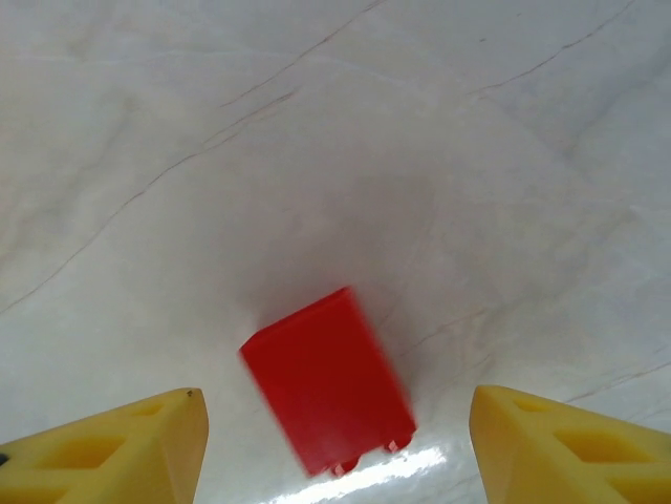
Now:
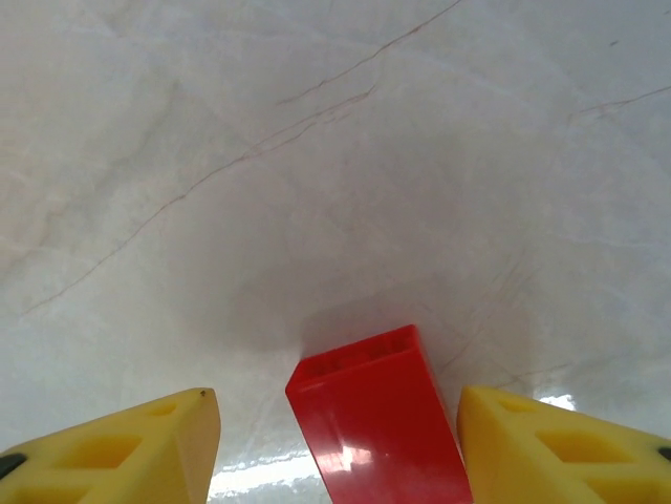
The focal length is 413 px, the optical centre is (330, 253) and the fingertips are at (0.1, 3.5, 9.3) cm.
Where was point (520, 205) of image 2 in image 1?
[426, 174]
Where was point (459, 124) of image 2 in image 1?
[369, 112]
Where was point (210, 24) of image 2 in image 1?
[158, 46]
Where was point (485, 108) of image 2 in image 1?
[388, 98]
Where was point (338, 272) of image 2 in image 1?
[279, 246]
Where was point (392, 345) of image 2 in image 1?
[334, 308]
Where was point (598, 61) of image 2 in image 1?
[472, 54]
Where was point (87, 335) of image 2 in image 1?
[60, 327]
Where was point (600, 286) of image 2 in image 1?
[501, 238]
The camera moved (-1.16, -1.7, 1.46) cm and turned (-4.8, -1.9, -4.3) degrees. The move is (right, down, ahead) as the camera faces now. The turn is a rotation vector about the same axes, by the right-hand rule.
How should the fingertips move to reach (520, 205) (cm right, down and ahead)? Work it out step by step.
Same point in image 1: (426, 174)
Lens distortion: small
Without the rotation = (426, 174) rotated by (4.8, 1.9, 4.3) degrees = (450, 145)
Parallax in x = 450 - 520 = -70 px
Pixels from centre = 450 - 330 = 120 px
Depth = (focal length * move right - pixels from centre * move ahead) / parallax = (413 * (-1.16) - 120 * 1.46) / (-70) = (-479.08 - 175.2) / (-70) = -654.28 / (-70) = 9.3 cm
Right of the camera = (x - centre x) * depth / focal length = (520 - 330) * 9.3 / 413 = 4.3 cm
Down from the camera = (y - centre y) * depth / focal length = (205 - 253) * 9.3 / 413 = -1.1 cm
Offset = (right, down, depth) - fingertips = (4.3, -1.1, 9.3) - (0.1, 3.5, 9.3) = (4.2, -4.6, 0.0) cm
Between the fingers? no
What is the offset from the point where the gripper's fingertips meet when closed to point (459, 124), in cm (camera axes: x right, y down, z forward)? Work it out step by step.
Same point in image 1: (369, 112)
Lens distortion: small
Without the rotation = (369, 112) rotated by (4.8, 1.9, 4.3) degrees = (397, 75)
Parallax in x = 397 - 459 = -62 px
Pixels from centre = 397 - 330 = 67 px
Depth = (focal length * move right - pixels from centre * move ahead) / parallax = (413 * (-1.16) - 67 * 1.46) / (-62) = (-479.08 - 97.82) / (-62) = -576.9 / (-62) = 9.3 cm
Right of the camera = (x - centre x) * depth / focal length = (459 - 330) * 9.3 / 413 = 2.9 cm
Down from the camera = (y - centre y) * depth / focal length = (124 - 253) * 9.3 / 413 = -2.9 cm
Offset = (right, down, depth) - fingertips = (2.9, -2.9, 9.3) - (0.1, 3.5, 9.3) = (2.8, -6.4, 0.0) cm
Between the fingers? no
